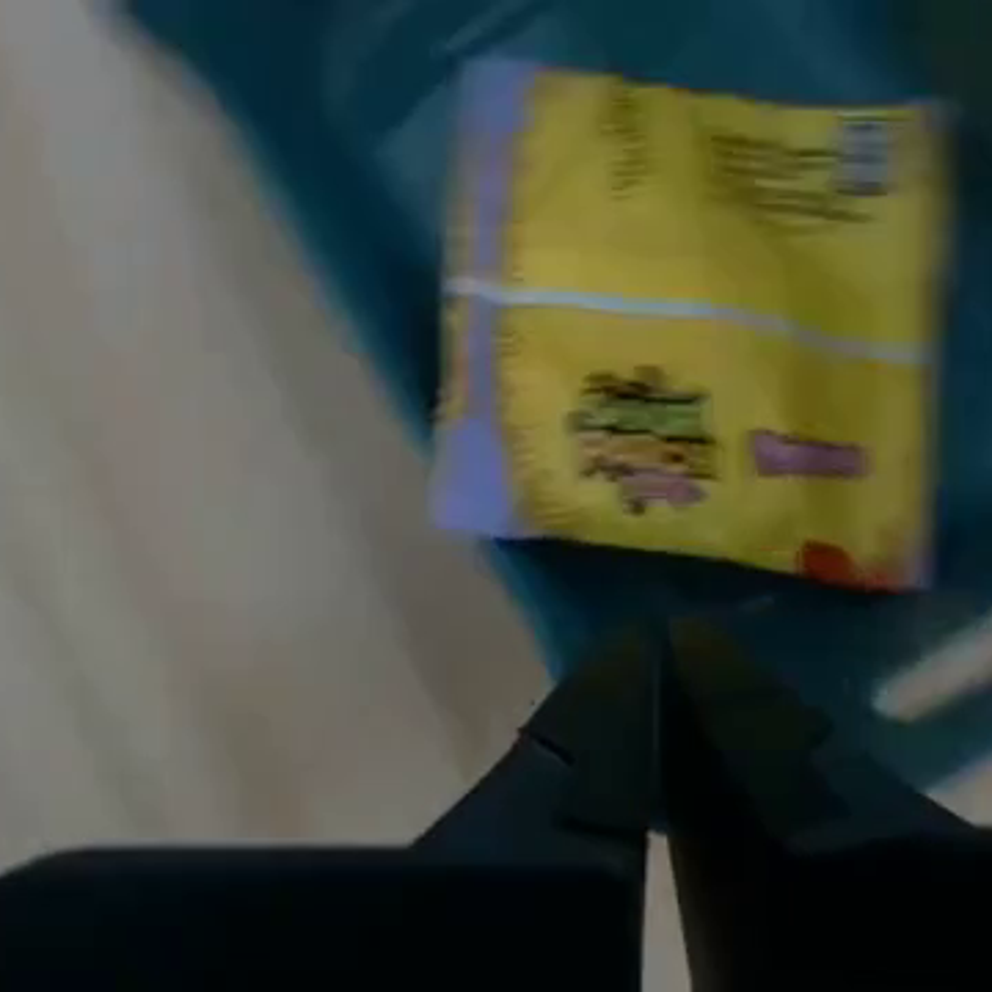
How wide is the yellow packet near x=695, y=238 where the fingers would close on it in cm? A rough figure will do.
8 cm
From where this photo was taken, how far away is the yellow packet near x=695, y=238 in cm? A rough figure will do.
Around 14 cm.
